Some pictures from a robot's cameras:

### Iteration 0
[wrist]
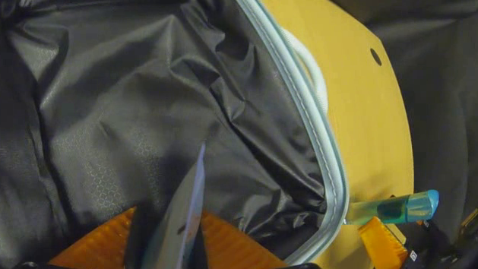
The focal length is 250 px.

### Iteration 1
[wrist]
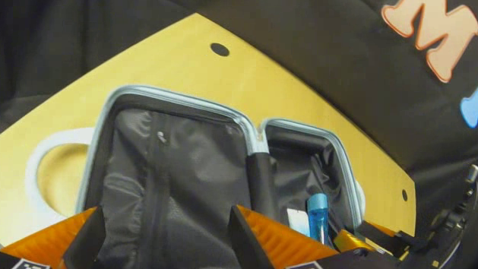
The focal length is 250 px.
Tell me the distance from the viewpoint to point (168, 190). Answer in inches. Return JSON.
{"result_in": 10.3}
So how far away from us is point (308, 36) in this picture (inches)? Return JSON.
{"result_in": 24.0}
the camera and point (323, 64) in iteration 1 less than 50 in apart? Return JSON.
{"result": true}
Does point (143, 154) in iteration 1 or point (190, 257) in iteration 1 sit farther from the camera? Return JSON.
{"result": "point (143, 154) in iteration 1"}
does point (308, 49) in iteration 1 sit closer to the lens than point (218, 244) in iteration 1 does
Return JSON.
{"result": false}
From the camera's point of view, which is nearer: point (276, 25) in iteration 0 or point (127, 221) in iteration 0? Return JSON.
{"result": "point (127, 221) in iteration 0"}
